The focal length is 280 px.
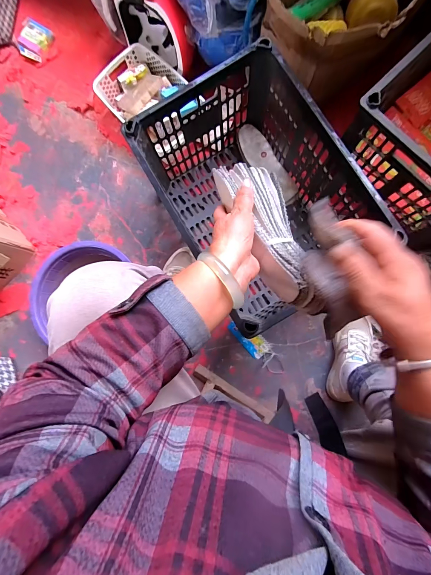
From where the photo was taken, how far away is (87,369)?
0.820 feet

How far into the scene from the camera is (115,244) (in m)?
0.83

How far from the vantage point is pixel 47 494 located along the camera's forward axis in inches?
5.66

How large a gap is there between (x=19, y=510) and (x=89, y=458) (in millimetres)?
44

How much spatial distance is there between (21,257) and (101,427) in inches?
30.51

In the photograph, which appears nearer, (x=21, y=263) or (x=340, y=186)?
(x=340, y=186)

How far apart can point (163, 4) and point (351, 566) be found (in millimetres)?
978

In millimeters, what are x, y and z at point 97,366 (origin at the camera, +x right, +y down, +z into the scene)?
(-108, 72, 253)

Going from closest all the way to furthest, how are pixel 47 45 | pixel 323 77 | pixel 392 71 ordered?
1. pixel 392 71
2. pixel 323 77
3. pixel 47 45

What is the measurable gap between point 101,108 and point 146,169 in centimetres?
50.2

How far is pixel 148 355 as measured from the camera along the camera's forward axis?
268mm

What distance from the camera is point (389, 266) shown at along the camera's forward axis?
238mm

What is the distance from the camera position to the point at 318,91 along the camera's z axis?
0.64 metres

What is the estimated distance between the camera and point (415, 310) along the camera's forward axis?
0.718 feet

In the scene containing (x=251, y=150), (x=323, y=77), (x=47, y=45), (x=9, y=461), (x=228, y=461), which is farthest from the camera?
(x=47, y=45)

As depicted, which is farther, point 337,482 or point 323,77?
point 323,77

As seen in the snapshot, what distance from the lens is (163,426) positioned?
23.7 cm

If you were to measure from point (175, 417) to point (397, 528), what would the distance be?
0.19 meters

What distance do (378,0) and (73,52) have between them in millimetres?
869

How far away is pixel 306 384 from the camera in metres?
0.74

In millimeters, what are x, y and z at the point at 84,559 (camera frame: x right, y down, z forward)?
(-64, 133, 135)

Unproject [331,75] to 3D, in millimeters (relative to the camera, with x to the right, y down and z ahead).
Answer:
(260, -477, 621)

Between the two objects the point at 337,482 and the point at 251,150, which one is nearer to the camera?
the point at 337,482
